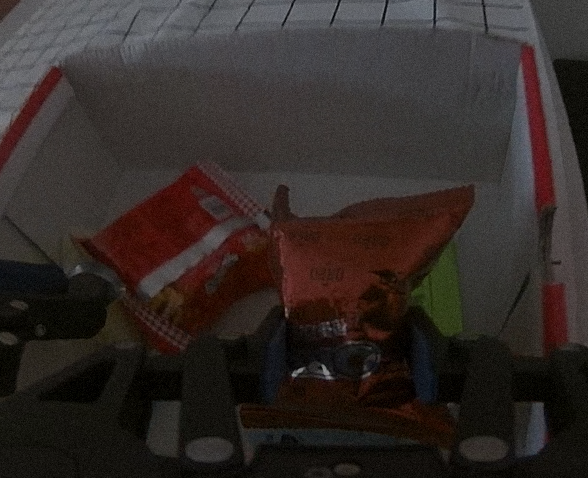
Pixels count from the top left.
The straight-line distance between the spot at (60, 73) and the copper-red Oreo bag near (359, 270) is 9.6 inches.
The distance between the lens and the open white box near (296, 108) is 10.0 inches.
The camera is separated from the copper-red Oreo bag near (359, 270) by 5.1 inches.
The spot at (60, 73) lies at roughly 10.3 inches from the camera.
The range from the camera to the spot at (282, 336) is 4.8 inches.
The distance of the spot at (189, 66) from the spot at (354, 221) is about 6.3 inches.
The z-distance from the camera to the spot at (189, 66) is 9.6 inches.
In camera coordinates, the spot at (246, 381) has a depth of 3.7 inches.
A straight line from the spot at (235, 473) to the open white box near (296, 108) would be 8.8 inches long.
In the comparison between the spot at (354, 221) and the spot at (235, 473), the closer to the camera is the spot at (235, 473).
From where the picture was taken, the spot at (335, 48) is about 8.5 inches away.
